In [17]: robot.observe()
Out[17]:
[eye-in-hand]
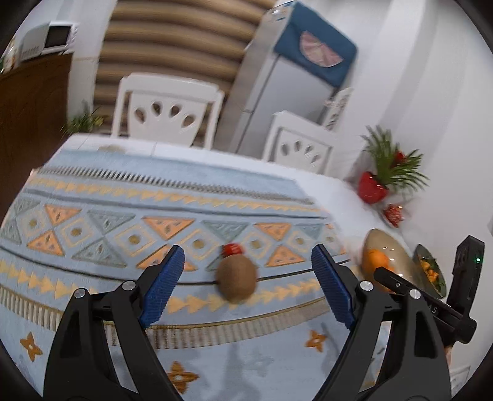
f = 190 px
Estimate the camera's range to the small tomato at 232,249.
0.275 m.

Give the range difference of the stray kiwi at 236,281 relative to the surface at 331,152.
-0.592 m.

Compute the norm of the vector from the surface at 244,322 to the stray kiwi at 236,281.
0.063 m.

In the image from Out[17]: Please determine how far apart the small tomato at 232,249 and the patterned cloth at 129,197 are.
0.197 m.

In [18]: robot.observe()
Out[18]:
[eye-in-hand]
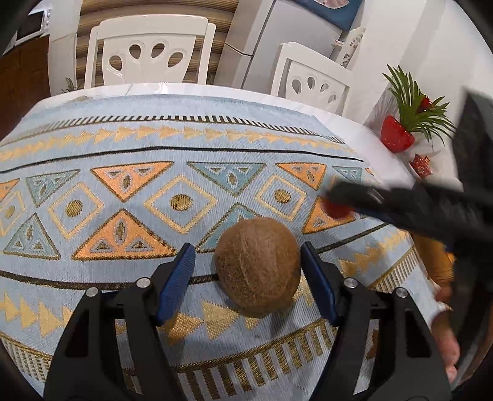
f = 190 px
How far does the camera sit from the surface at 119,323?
0.080 m.

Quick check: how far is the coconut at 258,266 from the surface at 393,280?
0.200 m.

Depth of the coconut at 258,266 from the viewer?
0.097 m.

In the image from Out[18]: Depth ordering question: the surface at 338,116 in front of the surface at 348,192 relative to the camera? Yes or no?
No.

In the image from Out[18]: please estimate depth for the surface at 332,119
0.485 m.

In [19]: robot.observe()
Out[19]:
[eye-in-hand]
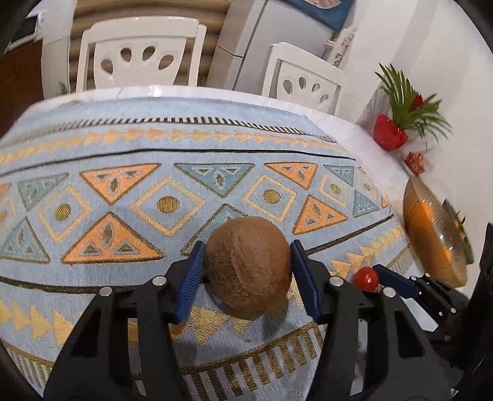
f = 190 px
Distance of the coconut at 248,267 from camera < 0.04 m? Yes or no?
No.

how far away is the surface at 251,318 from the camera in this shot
0.111 m.

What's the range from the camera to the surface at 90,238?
0.104 m.

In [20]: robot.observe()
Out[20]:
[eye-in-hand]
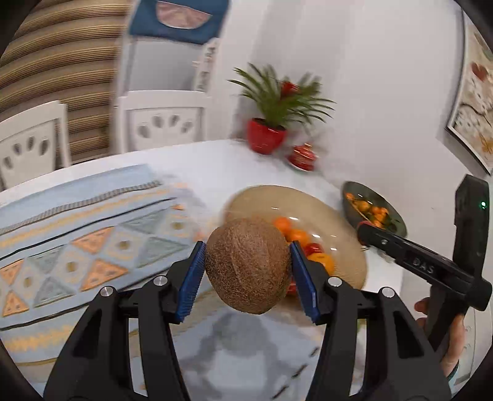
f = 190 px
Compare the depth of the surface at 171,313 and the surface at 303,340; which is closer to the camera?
The surface at 171,313.

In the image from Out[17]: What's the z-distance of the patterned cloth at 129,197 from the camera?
0.286 m.

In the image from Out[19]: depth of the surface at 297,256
0.100 m.

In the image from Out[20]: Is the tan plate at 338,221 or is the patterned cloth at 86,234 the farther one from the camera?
The tan plate.

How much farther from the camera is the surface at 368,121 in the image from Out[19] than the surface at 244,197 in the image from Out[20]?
0.303 m.

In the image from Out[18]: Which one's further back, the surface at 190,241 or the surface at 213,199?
The surface at 213,199.

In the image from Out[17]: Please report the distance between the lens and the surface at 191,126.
0.615 m.

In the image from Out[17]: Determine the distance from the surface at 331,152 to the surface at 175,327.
0.879 m.

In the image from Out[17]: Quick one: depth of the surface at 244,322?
0.214 m.

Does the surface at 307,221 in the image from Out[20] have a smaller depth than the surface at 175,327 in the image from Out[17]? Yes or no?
No.

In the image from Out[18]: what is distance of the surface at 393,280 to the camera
0.167 m.

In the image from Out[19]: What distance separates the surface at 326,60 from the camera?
0.666 m.

